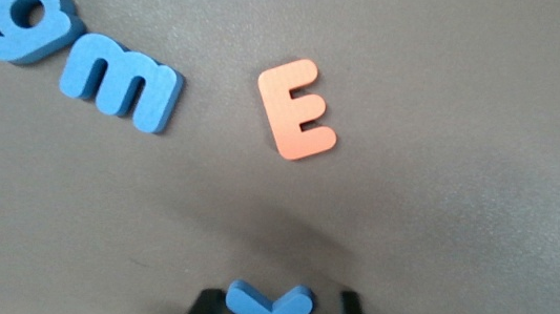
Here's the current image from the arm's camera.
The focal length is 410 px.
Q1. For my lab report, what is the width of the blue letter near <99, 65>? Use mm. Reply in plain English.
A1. 23 mm

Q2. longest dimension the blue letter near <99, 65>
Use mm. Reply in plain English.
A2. Roughly 38 mm at its longest.

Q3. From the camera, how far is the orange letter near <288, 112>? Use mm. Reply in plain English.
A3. About 138 mm from the camera.

